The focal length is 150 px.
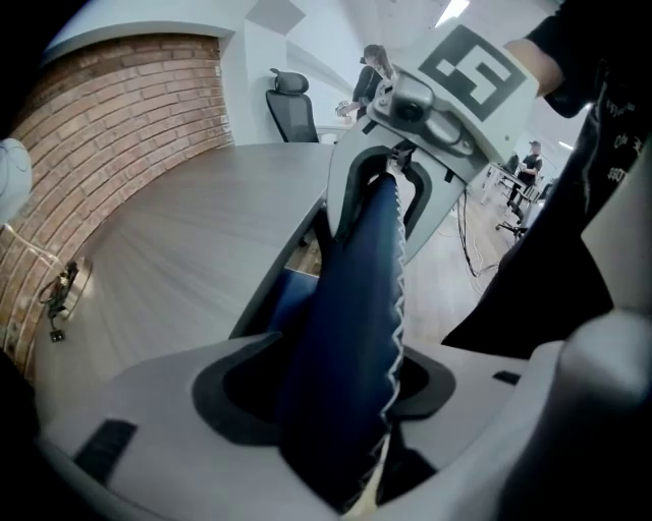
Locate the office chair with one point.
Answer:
[293, 114]

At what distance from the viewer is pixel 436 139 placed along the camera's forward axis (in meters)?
0.08

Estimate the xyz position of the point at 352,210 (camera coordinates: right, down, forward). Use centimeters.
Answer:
(2.3, -4.2, 12.8)

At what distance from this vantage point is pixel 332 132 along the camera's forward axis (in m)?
1.12

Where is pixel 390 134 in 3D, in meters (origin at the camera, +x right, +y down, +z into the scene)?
(0.049, -0.094, 0.092)

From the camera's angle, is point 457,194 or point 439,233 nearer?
point 457,194

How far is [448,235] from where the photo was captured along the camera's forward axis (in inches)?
51.95

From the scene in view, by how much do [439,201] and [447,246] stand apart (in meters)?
1.54

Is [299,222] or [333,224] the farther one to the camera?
[299,222]

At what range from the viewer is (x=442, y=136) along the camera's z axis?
0.07 metres

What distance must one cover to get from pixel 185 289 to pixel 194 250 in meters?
0.06

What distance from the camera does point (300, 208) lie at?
8.00 inches

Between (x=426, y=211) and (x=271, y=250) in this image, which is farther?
(x=271, y=250)

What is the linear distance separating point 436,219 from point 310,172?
0.27m

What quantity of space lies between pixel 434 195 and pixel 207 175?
1.580ft

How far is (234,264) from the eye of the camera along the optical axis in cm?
14.0

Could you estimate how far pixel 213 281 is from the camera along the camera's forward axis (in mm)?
126

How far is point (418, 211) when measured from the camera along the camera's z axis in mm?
107
